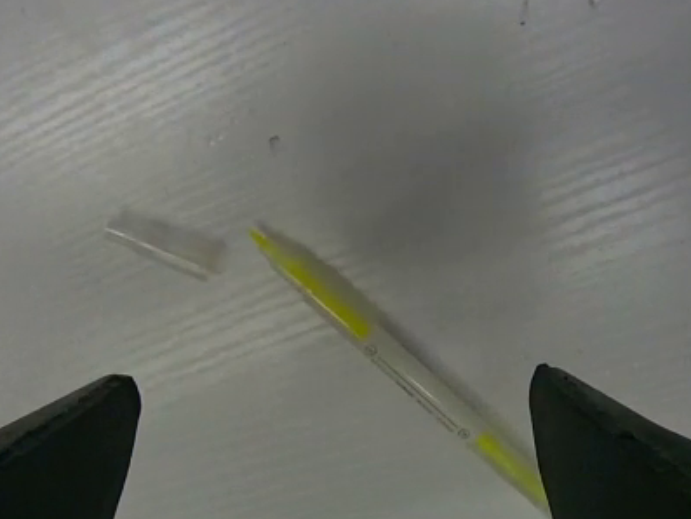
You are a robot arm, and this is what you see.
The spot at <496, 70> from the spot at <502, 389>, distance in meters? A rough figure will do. 0.10
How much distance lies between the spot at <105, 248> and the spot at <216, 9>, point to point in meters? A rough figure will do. 0.08
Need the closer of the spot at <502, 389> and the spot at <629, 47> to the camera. spot at <629, 47>
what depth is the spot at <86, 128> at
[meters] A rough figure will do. 0.20
